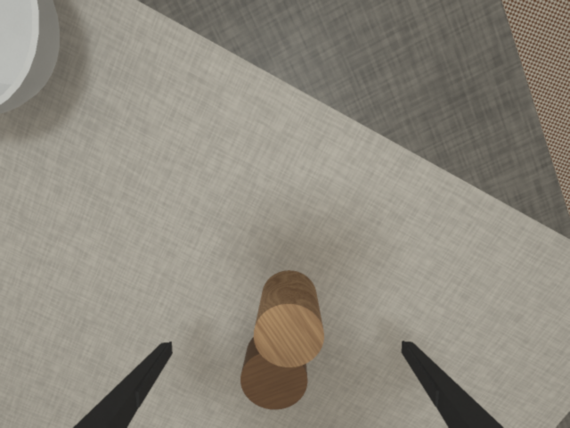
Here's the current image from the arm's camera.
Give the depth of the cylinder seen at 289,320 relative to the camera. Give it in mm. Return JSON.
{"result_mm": 150}
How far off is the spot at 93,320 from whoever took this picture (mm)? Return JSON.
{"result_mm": 202}
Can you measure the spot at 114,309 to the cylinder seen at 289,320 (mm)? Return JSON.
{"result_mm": 131}
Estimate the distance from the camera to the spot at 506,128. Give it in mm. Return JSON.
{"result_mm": 172}
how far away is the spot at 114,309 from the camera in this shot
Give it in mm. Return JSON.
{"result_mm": 200}
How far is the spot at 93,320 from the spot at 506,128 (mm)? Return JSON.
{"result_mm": 296}
